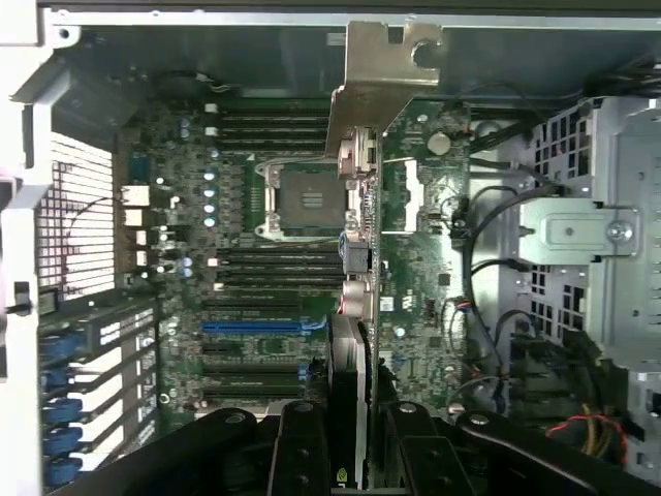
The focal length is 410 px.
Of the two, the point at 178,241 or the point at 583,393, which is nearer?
the point at 583,393

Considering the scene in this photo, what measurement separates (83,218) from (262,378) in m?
0.20

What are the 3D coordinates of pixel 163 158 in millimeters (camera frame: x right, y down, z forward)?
(-151, -86, 368)

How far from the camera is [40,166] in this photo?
23.4 centimetres

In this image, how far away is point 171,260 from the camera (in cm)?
37.1

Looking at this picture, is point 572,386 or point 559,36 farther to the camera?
point 572,386

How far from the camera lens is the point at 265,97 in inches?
14.29

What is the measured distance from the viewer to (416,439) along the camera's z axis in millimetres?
89

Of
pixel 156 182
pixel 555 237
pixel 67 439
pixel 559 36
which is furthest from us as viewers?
pixel 156 182

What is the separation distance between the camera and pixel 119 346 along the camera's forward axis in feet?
1.00

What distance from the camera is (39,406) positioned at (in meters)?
0.23

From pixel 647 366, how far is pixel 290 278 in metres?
0.27

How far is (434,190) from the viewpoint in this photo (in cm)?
36.8

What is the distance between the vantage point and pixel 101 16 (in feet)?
0.71

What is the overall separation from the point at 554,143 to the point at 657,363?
0.610 ft

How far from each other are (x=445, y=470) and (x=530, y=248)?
25.4 centimetres

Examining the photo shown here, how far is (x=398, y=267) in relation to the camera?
0.37 meters

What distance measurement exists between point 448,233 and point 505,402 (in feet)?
0.52

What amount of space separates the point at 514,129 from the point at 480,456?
355 mm

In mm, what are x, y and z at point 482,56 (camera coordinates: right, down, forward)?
(101, -130, 266)

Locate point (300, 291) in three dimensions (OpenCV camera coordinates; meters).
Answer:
(-0.027, 0.036, 0.372)

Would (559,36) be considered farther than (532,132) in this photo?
No

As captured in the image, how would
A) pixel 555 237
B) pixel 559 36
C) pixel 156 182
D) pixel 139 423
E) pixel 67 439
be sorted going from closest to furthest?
1. pixel 559 36
2. pixel 67 439
3. pixel 555 237
4. pixel 139 423
5. pixel 156 182
